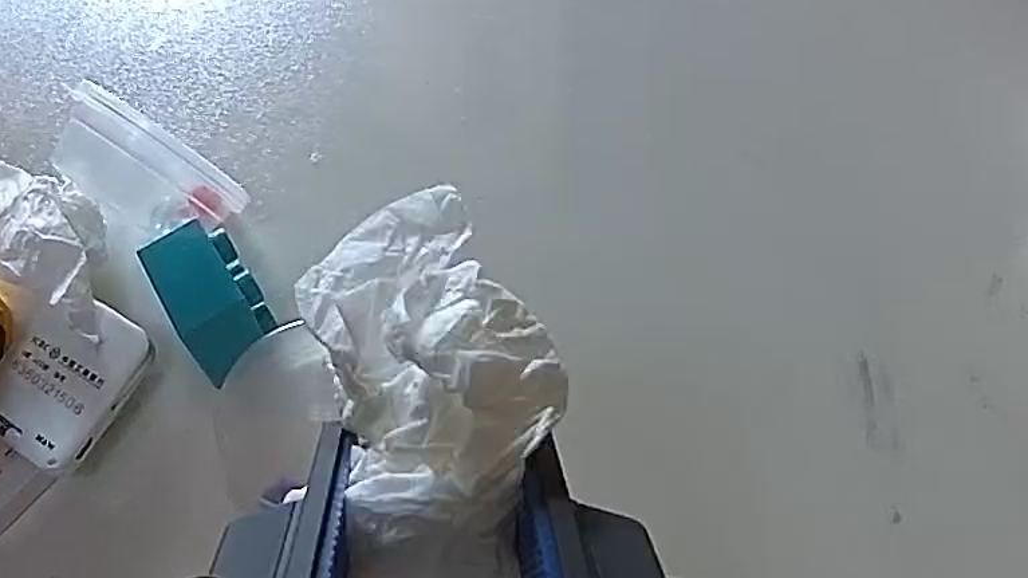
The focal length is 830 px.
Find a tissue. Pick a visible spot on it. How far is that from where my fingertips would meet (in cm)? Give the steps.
Where the fingertips would meet: at (436, 474), depth: about 12.9 cm
Tissue: at (455, 384), depth: about 10.3 cm
Forward = object depth - fingertip depth = 10.3 - 12.9 = -2.6 cm
Right of the fingertips: about 0.2 cm
Down from the fingertips: about -1.9 cm
Distance = sqrt(forward^2 + right^2 + down^2) = sqrt((-2.6)^2 + 0.2^2 + (-1.9)^2) = 3.2 cm
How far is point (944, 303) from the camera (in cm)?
21.3
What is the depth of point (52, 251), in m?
0.212
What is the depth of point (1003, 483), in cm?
18.1
